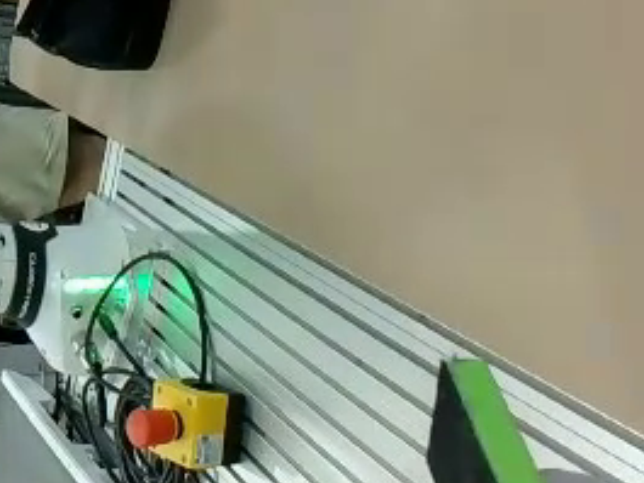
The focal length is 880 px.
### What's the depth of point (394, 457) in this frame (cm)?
Roughly 67.5 cm.

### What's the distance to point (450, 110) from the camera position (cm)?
Roughly 45.3 cm.

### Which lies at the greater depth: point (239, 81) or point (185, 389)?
Point (185, 389).

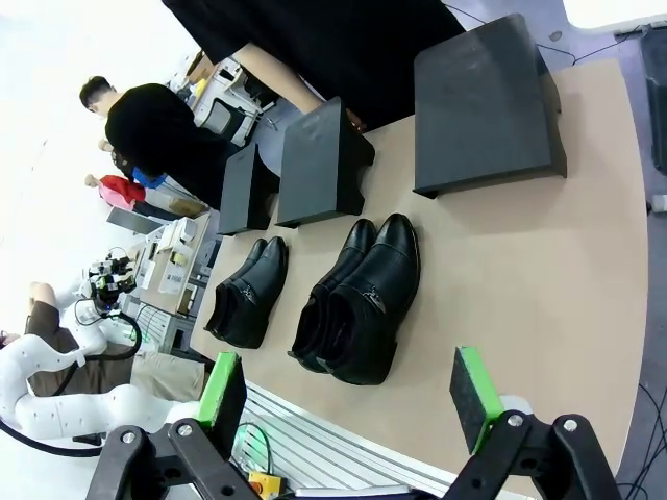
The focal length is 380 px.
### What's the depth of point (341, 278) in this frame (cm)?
Roughly 59.3 cm.

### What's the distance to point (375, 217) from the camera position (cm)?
Roughly 69.1 cm.

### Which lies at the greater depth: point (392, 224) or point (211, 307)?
Point (211, 307).

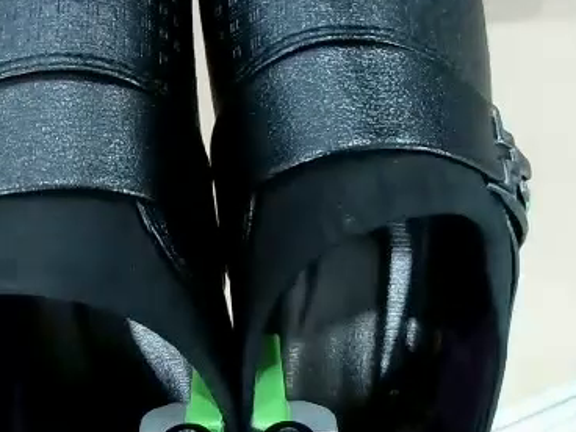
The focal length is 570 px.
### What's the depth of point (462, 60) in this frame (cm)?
Roughly 11.8 cm.

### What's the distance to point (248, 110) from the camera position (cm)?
Roughly 11.6 cm.

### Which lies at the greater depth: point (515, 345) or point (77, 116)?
Point (515, 345).

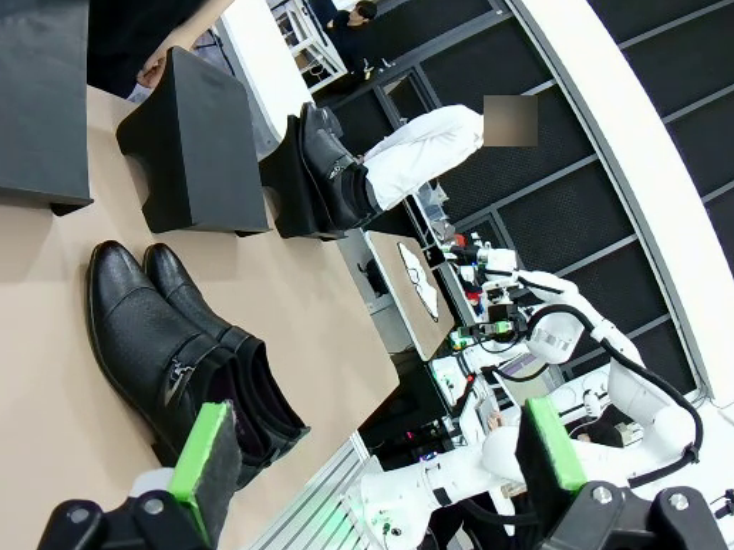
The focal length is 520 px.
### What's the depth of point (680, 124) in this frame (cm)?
Roughly 348.0 cm.

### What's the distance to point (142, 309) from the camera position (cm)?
Roughly 45.9 cm.

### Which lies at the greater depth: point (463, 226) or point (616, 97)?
Point (463, 226).

